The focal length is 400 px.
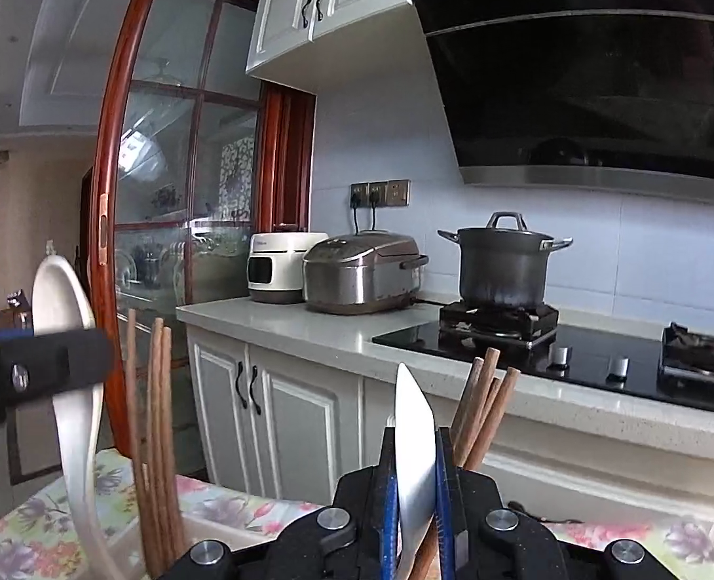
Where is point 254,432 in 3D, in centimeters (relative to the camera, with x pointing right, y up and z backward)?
(-28.3, -37.1, -101.1)

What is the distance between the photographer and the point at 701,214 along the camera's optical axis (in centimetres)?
71.9

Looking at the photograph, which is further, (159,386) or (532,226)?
(532,226)

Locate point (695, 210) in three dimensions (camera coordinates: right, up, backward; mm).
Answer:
(819, 233, -731)

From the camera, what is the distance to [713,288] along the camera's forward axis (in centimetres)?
71.2

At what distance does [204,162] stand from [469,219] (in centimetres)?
98.6

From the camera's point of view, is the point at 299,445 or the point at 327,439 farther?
the point at 299,445

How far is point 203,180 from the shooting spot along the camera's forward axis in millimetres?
1422

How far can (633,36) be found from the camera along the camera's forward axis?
577 millimetres

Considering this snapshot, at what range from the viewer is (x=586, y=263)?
37.13 inches

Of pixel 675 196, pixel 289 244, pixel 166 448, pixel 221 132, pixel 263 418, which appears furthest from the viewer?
pixel 221 132

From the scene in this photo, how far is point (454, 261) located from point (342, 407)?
0.635m

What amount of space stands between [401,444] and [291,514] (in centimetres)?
35.8

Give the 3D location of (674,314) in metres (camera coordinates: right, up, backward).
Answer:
(0.791, -0.036, -0.788)

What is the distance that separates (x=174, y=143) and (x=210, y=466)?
114.9cm

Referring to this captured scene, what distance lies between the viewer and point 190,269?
1427mm

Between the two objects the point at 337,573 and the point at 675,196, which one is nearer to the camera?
the point at 337,573

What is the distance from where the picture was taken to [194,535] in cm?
33.2

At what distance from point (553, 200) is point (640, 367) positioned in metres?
0.571

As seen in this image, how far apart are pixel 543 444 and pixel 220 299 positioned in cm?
133.2

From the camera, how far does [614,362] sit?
1.679 feet

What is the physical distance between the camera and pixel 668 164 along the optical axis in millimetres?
686

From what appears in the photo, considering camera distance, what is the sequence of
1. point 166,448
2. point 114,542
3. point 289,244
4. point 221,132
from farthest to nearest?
point 221,132 → point 289,244 → point 114,542 → point 166,448
